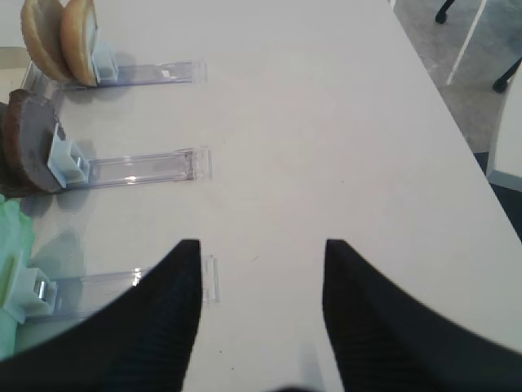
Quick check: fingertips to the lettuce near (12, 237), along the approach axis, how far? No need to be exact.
I'd say 0.15 m.
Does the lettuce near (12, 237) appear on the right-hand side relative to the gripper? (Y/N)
N.
